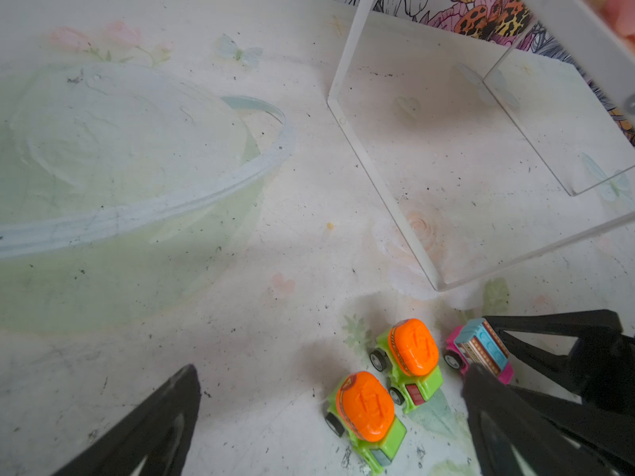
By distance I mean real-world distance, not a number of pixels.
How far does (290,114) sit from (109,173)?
0.486 ft

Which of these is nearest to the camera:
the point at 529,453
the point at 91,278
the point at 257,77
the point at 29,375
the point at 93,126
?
the point at 529,453

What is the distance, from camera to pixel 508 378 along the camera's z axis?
17.8cm

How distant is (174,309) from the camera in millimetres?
168

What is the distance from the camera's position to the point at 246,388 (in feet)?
0.533

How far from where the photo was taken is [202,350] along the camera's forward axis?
164 mm

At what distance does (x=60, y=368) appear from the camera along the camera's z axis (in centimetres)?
14.5

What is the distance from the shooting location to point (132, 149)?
198 millimetres

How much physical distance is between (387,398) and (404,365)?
0.023m

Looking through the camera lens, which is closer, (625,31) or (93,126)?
(625,31)

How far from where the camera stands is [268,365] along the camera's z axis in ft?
0.557

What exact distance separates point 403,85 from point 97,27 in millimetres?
305

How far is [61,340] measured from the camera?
149mm

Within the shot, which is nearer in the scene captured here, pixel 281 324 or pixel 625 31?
pixel 625 31

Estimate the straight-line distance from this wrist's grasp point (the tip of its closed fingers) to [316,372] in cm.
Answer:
8.7

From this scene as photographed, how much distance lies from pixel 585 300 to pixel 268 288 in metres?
0.336

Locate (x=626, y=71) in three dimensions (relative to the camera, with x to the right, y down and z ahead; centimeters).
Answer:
(11.8, -5.9, 9.2)

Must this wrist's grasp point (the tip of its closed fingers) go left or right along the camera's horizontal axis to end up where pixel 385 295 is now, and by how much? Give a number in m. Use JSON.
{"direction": "right", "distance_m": 0.049}

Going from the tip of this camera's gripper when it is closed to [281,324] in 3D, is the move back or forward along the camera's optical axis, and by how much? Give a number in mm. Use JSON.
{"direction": "forward", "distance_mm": 85}

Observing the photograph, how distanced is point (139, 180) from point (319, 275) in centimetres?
13.8

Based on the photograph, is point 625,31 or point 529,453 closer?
point 529,453

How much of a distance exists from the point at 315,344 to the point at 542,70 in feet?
2.101

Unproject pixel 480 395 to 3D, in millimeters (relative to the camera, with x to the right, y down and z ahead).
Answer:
(53, 48, 86)

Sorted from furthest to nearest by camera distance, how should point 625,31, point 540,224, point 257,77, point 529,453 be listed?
point 540,224 → point 257,77 → point 625,31 → point 529,453

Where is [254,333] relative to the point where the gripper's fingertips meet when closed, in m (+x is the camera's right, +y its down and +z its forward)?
(-0.044, 0.008, 0.079)

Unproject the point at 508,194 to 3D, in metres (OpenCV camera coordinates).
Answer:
(0.228, -0.049, 0.303)

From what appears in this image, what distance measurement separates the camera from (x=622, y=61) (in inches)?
3.63
